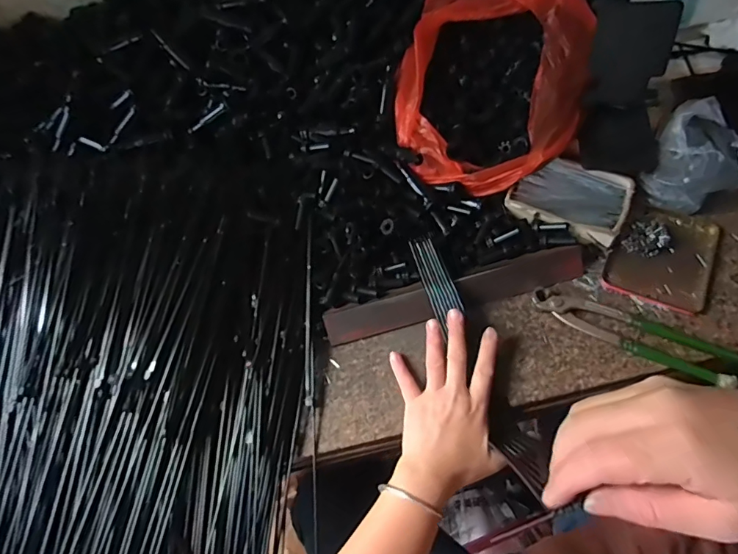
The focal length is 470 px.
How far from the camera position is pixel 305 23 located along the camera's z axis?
0.63m

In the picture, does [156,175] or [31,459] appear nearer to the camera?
[31,459]

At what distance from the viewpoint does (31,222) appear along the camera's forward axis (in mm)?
525

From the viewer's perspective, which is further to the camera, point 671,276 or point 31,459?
point 671,276

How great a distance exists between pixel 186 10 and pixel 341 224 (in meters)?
0.35

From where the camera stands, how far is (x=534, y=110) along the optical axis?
50.2 centimetres

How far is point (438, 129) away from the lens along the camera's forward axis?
0.55 meters

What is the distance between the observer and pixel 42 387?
0.45m

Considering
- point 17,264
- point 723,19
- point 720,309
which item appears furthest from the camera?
point 723,19

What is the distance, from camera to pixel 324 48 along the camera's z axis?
2.047ft

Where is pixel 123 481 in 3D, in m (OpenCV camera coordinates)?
(-0.212, 0.178, 0.423)

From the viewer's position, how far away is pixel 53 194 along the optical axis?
52.5 centimetres

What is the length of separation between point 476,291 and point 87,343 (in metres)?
0.39

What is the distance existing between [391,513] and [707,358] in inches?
13.18

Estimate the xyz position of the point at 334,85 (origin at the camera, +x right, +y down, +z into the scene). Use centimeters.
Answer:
(-4.1, -23.6, 58.2)

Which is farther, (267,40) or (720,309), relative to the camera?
(267,40)

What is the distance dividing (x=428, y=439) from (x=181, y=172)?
1.265ft

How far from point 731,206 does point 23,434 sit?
76.2 centimetres

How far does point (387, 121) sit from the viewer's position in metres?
0.57

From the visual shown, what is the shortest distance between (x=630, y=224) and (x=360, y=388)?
0.35m

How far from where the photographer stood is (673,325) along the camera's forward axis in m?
0.46

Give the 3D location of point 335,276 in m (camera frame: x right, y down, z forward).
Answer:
(-0.036, 0.000, 0.521)

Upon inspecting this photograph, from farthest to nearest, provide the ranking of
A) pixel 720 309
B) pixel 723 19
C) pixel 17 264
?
pixel 723 19, pixel 17 264, pixel 720 309
